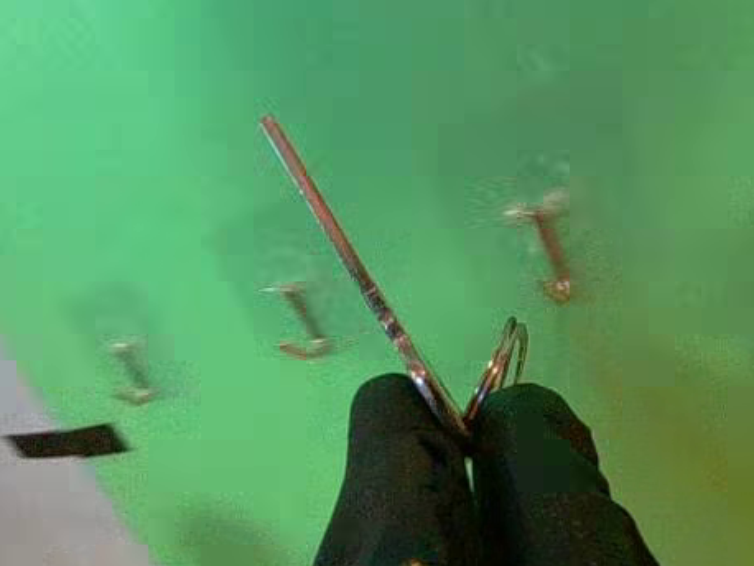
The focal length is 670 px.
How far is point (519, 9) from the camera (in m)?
0.153
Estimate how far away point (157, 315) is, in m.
0.280
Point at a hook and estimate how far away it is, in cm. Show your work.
Position in the image: (545, 216)
Opposite edges: (536, 206), (570, 298)
Size in pixels = √((570 − 536)² + (298 − 206)²) = 98 px
Physical size ≈ 2.6 cm
Depth = focal length × physical size / size in pixels = 670 × 2.6 / 98 = 17.8 cm
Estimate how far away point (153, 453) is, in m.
0.334
